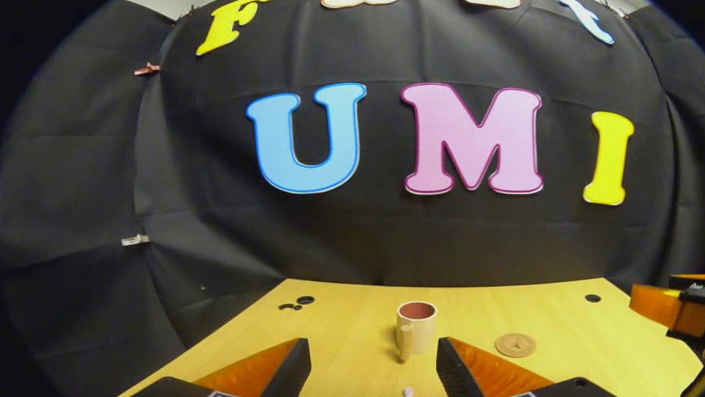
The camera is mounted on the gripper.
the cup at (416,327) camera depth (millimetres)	406
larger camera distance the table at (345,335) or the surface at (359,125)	surface at (359,125)
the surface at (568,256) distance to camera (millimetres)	567
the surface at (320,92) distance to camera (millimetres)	619
